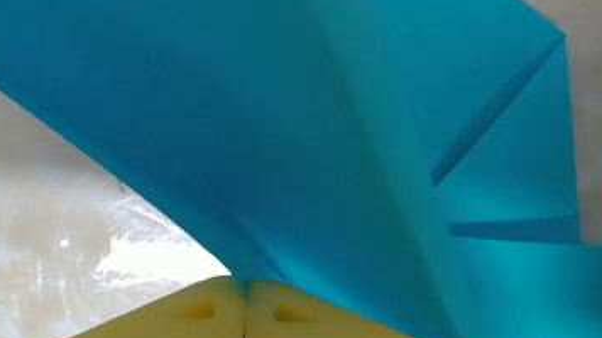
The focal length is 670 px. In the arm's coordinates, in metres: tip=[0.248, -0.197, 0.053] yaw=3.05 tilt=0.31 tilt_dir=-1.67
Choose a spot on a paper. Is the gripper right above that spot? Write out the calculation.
Paper: pixel (269, 83)
Spot straight below the gripper: (246, 206)
Gap right in the picture ≈ 0.005 m
Gap up in the picture ≈ 0.028 m
Picture right, in the arm's axes = (cos(yaw), sin(yaw)) = (cos(3.05), sin(3.05)) = (-0.996, 0.091)
Picture up, in the arm's axes = (-sin(yaw), cos(yaw)) = (-0.091, -0.996)
Move = gap right · picture right + gap up · picture up = 0.005 · (-0.996, 0.091) + 0.028 · (-0.091, -0.996) = (-0.008, -0.027) m
New position = tip + move = (0.248, -0.197) + (-0.008, -0.027) = (0.240, -0.224) m
Length of the move = √((-0.008)² + (-0.027)²) = 0.028 m
Lined up (within 0.02 m)? 0.028 ≥ 0.02, so no
